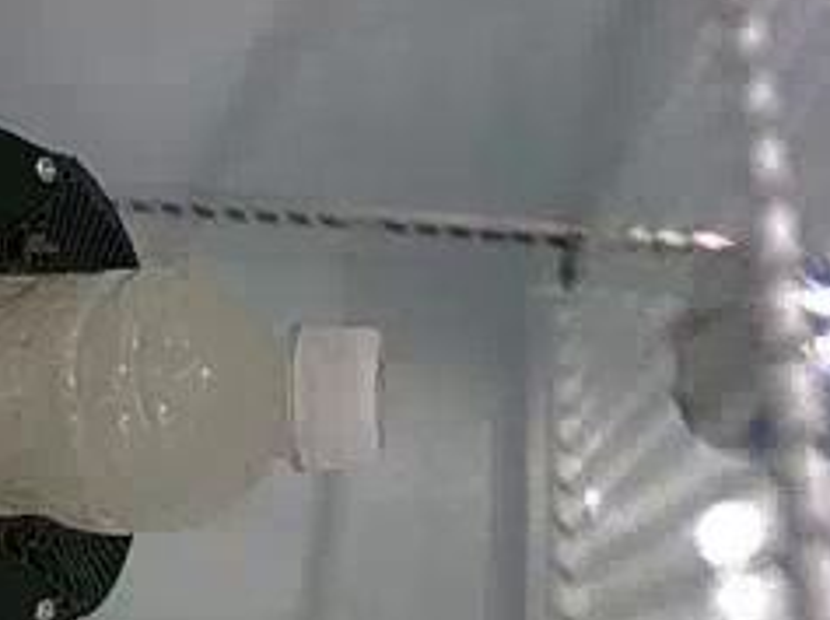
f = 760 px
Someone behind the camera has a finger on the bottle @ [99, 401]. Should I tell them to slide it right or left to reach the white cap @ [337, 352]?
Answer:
right
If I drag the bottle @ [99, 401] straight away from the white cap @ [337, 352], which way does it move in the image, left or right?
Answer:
left
